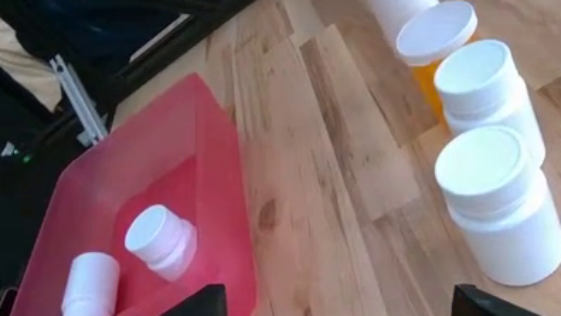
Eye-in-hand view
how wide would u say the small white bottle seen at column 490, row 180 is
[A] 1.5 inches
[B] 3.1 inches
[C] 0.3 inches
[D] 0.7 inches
A
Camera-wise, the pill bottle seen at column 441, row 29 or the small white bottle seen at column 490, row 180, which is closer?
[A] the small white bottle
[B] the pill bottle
A
